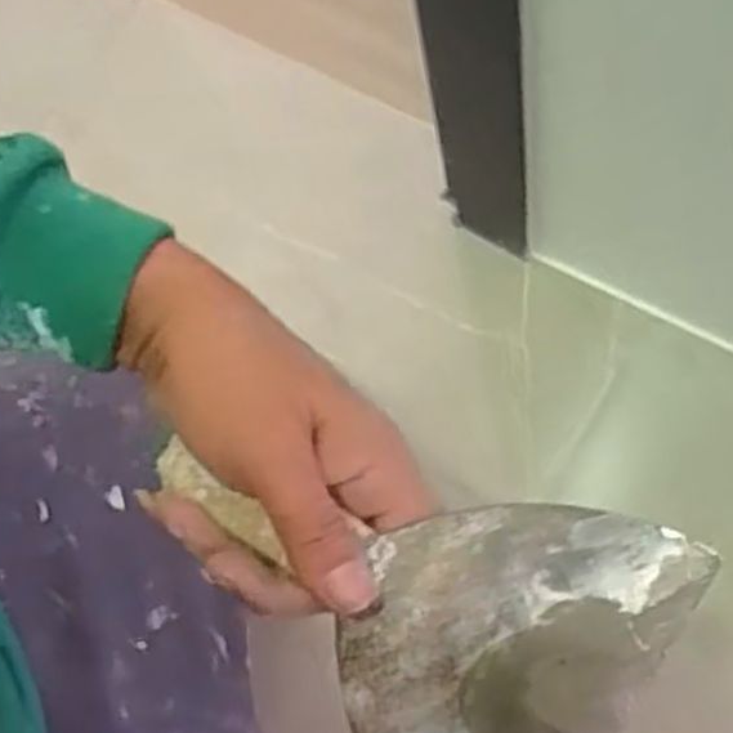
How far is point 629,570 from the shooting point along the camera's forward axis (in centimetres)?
34.9

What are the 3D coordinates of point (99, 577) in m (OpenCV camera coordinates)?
(-0.154, 0.123, 0.596)

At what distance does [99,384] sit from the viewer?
65.6 cm

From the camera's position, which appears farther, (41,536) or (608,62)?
(608,62)

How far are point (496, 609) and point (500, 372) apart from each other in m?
0.54

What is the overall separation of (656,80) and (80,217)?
558 millimetres

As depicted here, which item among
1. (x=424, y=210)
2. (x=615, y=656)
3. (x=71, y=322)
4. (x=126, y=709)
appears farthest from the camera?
(x=424, y=210)

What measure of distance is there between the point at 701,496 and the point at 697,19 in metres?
0.36

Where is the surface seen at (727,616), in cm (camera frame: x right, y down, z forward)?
(28.2, 19.5, 77.6)

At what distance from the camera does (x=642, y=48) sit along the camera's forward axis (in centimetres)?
79.0

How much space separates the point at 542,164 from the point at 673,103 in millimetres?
116

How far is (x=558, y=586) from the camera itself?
35.2 cm

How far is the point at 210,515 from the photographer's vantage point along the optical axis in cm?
37.5

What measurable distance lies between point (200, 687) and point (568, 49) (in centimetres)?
52.9

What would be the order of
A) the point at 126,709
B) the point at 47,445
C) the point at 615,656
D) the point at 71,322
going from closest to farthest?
the point at 615,656
the point at 71,322
the point at 126,709
the point at 47,445

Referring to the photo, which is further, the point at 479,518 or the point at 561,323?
the point at 561,323

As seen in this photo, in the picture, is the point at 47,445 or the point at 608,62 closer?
the point at 47,445

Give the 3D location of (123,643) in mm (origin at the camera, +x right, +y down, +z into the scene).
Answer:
(-138, 158, 583)

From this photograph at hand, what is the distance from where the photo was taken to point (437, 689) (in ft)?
1.14

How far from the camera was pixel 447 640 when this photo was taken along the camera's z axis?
352mm

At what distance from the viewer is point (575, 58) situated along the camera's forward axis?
796mm

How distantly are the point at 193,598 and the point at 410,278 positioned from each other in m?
0.39

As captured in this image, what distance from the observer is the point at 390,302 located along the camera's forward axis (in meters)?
0.92
